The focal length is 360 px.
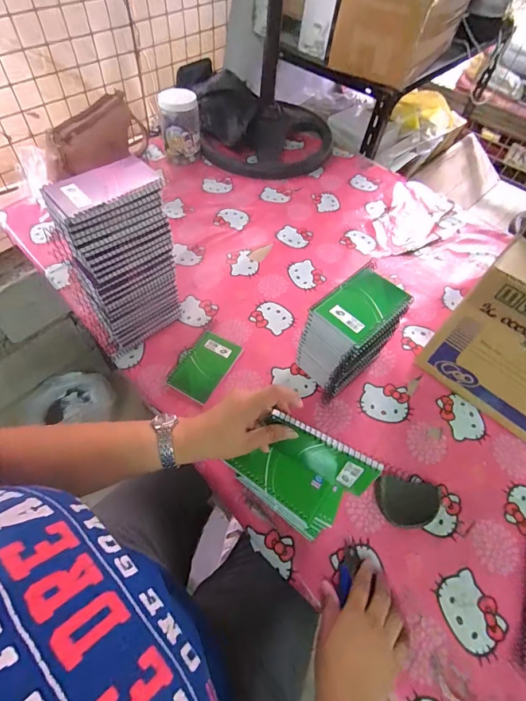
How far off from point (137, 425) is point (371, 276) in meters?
0.395

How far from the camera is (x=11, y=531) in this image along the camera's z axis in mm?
231

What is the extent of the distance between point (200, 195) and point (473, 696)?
1009mm

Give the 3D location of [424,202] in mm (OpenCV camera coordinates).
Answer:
(415, -384, 934)

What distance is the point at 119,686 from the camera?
206 millimetres

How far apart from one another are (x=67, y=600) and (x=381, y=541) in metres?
0.421

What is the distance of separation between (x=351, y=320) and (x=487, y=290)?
7.15 inches

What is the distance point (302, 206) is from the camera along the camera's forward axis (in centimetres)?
91.4

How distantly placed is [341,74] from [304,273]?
638mm

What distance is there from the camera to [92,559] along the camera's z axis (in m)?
0.257

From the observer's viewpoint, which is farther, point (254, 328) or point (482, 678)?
point (254, 328)

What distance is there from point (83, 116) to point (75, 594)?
91.3 centimetres

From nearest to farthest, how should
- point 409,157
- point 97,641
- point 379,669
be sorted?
point 97,641 → point 379,669 → point 409,157

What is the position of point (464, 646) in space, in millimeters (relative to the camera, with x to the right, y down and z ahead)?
(245, 361, 464)

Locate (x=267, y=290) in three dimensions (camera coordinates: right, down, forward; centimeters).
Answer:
(0.8, -12.7, 75.4)

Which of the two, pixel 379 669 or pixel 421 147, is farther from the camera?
pixel 421 147

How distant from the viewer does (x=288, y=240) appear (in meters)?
0.836

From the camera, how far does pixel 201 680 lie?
0.814ft

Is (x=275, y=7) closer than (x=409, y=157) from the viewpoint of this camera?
Yes

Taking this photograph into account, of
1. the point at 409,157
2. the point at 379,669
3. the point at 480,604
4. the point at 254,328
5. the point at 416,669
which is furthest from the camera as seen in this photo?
the point at 409,157

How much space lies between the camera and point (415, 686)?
0.435 m

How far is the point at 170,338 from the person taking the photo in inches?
26.47

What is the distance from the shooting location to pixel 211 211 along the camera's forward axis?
873mm
